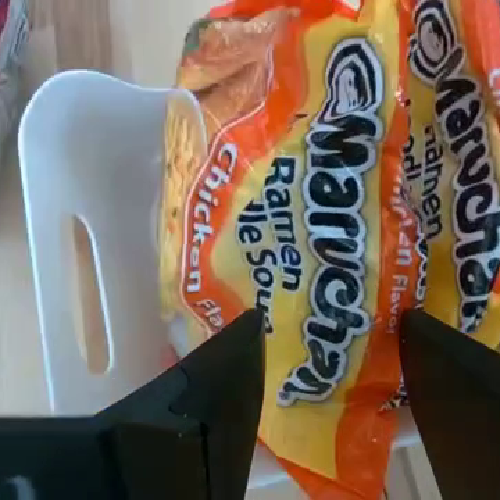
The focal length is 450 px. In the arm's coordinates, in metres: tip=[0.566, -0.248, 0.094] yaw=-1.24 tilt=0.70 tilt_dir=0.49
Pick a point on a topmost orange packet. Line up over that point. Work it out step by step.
Topmost orange packet: pixel (315, 279)
Spot straight below the gripper: (336, 330)
Error right in the picture ≈ -0.003 m
Error up in the picture ≈ 0.009 m
Picture right, in the arm's axes = (cos(yaw), sin(yaw)) = (cos(-1.24), sin(-1.24)) = (0.325, -0.946)
Picture up, in the arm's axes = (-sin(yaw), cos(yaw)) = (0.946, 0.325)
Move = error right · picture right + error up · picture up = -0.003 · (0.325, -0.946) + 0.009 · (0.946, 0.325) = (0.008, 0.006) m
New position = tip + move = (0.566, -0.248) + (0.008, 0.006) = (0.574, -0.242) m
Length of the move = √(0.008² + 0.006²) = 0.010 m
Lined up to begin with (within 0.02 m)? 0.010 < 0.02, so yes
